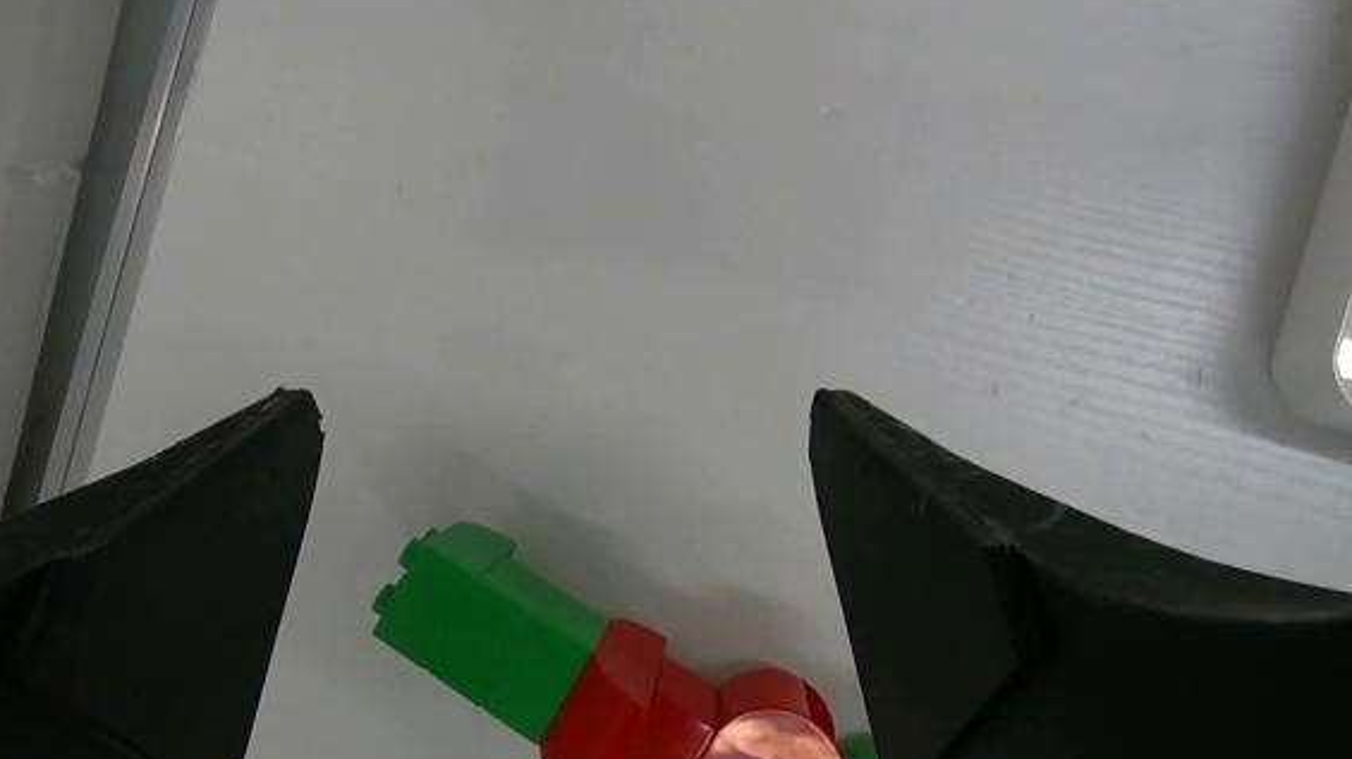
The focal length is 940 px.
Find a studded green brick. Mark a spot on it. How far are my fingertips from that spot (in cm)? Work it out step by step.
Where the fingertips would meet: pixel (556, 410), depth ≈ 14.9 cm
Studded green brick: pixel (472, 616), depth ≈ 26.3 cm
Forward = object depth - fingertip depth = 26.3 - 14.9 = 11.4 cm
Right of the fingertips ≈ -2.8 cm
Down from the fingertips ≈ 7.1 cm
Distance = √(forward² + right² + down²) = √(11.4² + (-2.8)² + 7.1²) = 13.7 cm
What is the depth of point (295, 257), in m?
0.353
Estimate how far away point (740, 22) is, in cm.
31.7
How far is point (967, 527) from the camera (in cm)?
8.7
